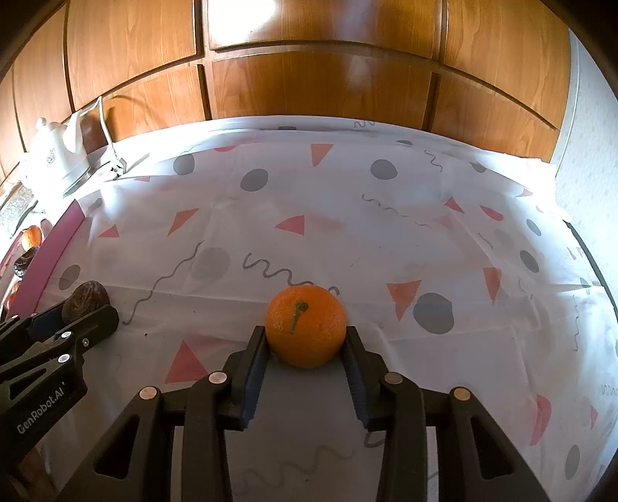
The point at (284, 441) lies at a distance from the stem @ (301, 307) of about 2.5 inches.
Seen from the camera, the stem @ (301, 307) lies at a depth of 4.1 inches.
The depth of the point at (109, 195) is 8.5 inches.
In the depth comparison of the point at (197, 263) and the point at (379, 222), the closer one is the point at (197, 263).
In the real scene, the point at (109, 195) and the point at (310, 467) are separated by 13.2 inches, point to point.
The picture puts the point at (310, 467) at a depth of 3.1 inches.
